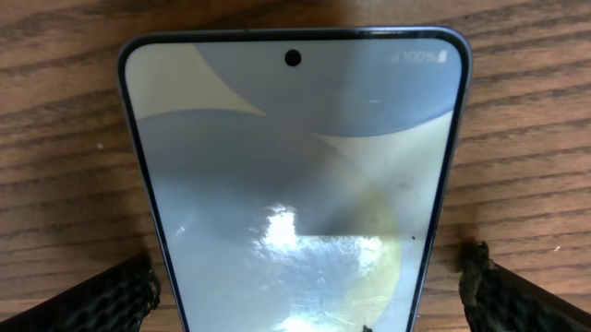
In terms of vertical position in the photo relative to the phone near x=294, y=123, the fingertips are further down.
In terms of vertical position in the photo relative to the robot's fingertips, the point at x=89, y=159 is further up.
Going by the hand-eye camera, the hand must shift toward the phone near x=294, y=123 up.
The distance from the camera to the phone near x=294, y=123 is 7.1 cm.
